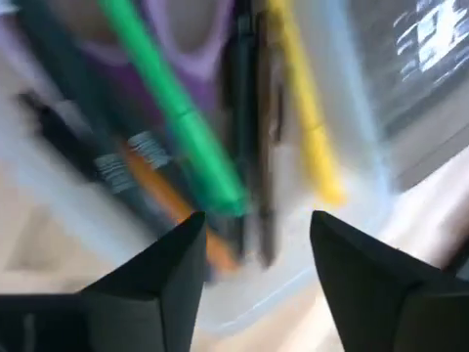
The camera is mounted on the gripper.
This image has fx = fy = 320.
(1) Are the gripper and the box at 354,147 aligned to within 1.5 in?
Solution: no
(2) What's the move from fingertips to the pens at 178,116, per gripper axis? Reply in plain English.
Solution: The fingertips will meet the pens at 178,116 after a gripper-frame move of 1.4 in left, 1.2 in up and 1.6 in forward.
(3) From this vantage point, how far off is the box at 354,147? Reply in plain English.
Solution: In camera coordinates, the box at 354,147 has a depth of 7.6 in.
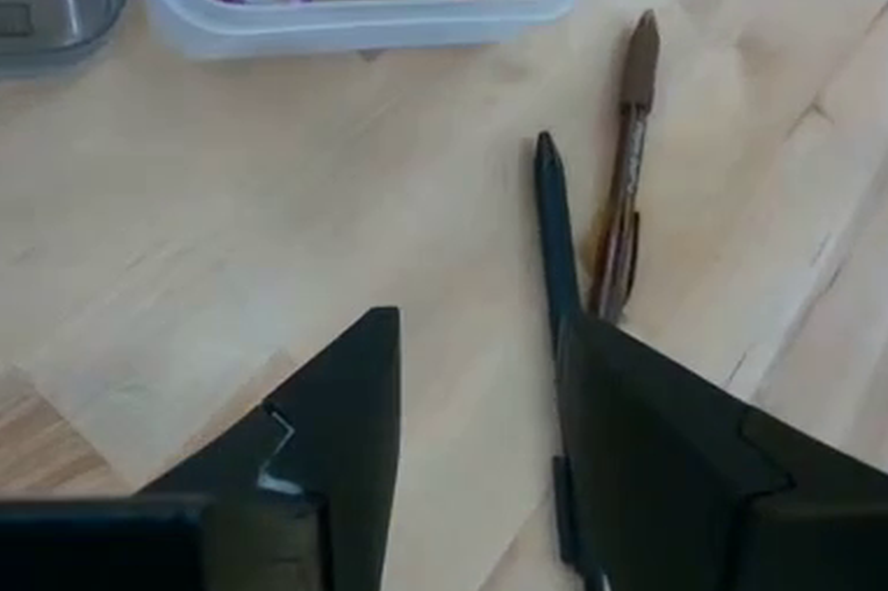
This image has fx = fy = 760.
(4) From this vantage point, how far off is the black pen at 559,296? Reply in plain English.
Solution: In camera coordinates, the black pen at 559,296 has a depth of 9.3 in.
